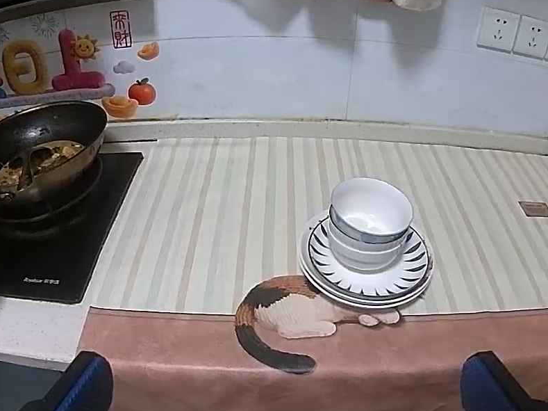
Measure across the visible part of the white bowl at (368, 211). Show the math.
Actual size ≈ 11.8 cm
Edge pixels: (331, 203), (412, 219)
Size in pixels = √((412 − 331)² + (219 − 203)²) = 83 px
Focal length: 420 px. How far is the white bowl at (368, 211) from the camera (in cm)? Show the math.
Distance from the camera = focal length × actual size ÷ size in pixels = 420 × 11.8 ÷ 83 = 59.7 cm
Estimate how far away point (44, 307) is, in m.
0.576
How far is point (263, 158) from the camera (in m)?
0.870
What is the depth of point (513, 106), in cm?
87.5
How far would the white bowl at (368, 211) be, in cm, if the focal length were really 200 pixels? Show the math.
Distance from the camera = focal length × actual size ÷ size in pixels = 200 × 11.8 ÷ 83 = 28.4 cm
